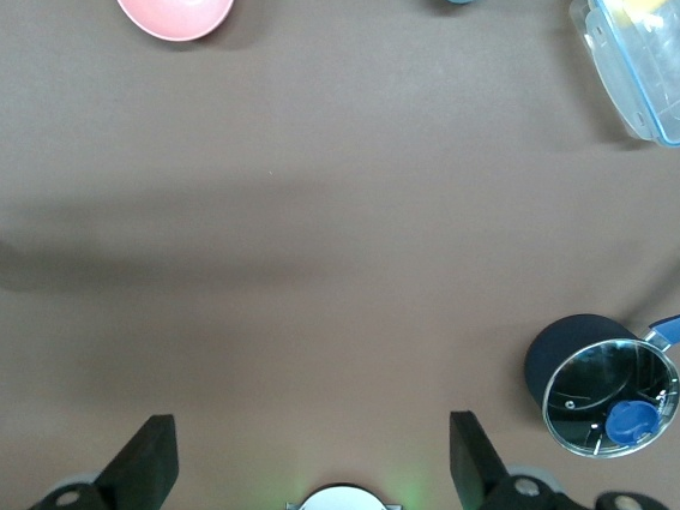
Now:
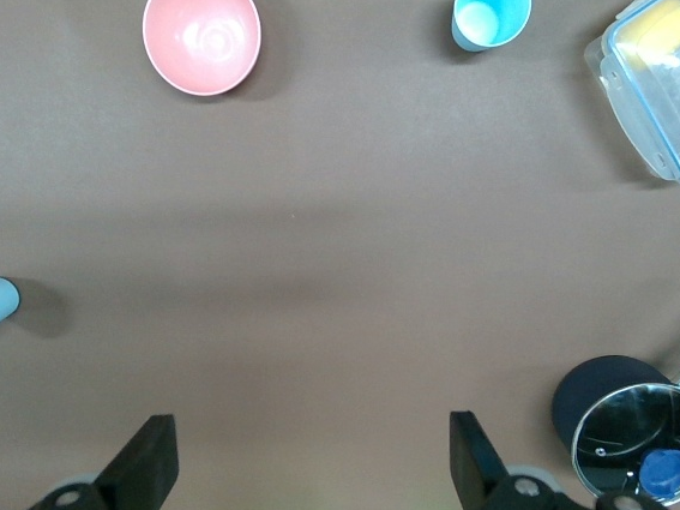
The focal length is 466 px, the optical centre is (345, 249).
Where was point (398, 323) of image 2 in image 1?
[377, 282]
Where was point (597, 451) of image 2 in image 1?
[567, 405]
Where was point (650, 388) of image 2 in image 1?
[619, 343]
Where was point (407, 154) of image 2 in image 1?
[388, 109]
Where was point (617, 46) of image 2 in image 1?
[603, 0]
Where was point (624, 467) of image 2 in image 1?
[591, 419]
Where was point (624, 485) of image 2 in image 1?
[588, 436]
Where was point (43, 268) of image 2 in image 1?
[6, 225]
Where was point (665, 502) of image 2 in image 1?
[629, 449]
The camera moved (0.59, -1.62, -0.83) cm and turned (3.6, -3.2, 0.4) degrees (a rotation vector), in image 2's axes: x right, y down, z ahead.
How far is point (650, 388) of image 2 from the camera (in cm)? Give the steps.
In image 1: (619, 343)
Lens distortion: small
Corrected for the turn = (619, 343) rotated by (-3.6, 3.2, -0.4) degrees = (661, 376)
Shift in y = 376 - 388 = -12 px
Pixels from centre = 376 - 249 = 127 px
Depth = (focal length * move down - pixels from centre * move ahead) / shift = (466 * (-1.62) - 127 * (-0.83)) / (-12) = (-754.92 - (-105.41)) / (-12) = -649.51 / (-12) = 54.1 cm
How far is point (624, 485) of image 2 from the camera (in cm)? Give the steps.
In image 1: (588, 436)
Lens distortion: small
Corrected for the turn = (588, 436) rotated by (-3.6, 3.2, -0.4) degrees = (631, 476)
Shift in y = 476 - 485 = -9 px, too small to triangulate
Depth ≈ 59.1 cm
